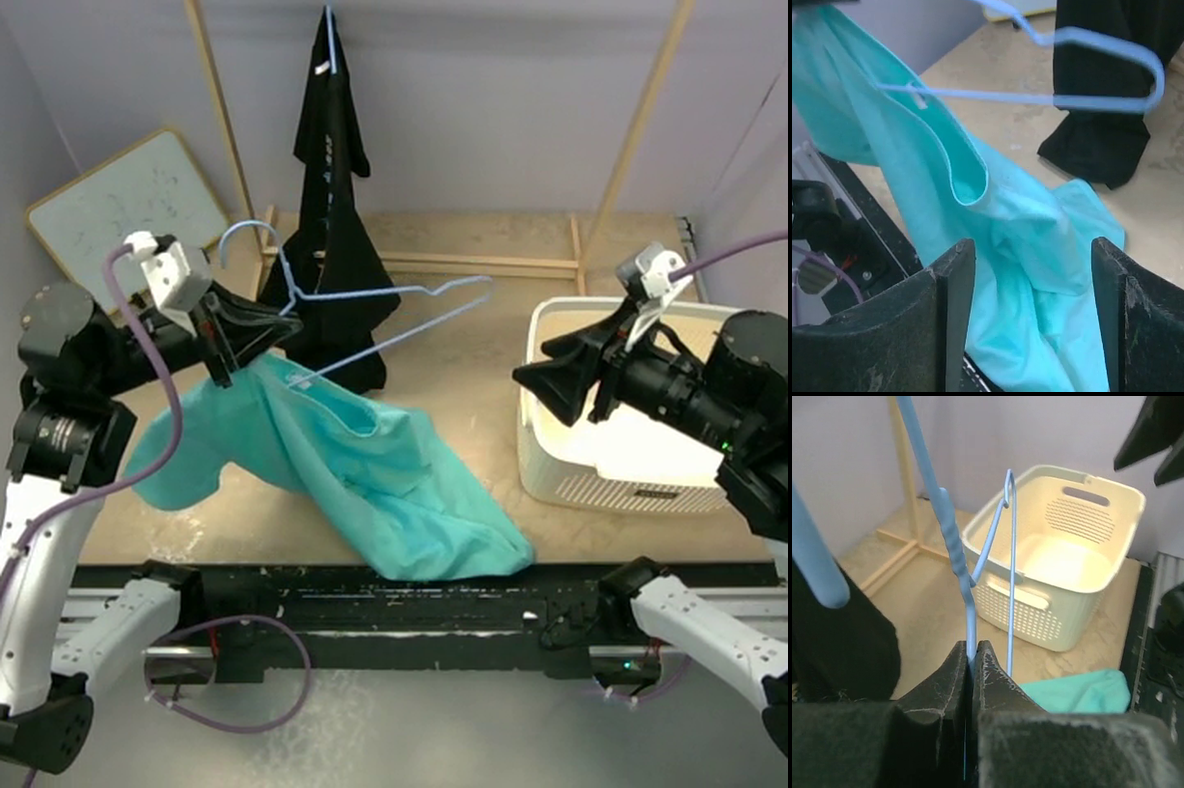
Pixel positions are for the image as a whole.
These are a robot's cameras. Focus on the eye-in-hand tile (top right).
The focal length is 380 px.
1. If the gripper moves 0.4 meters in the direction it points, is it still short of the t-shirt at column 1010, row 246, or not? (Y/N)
N
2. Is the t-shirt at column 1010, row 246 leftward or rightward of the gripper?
Left
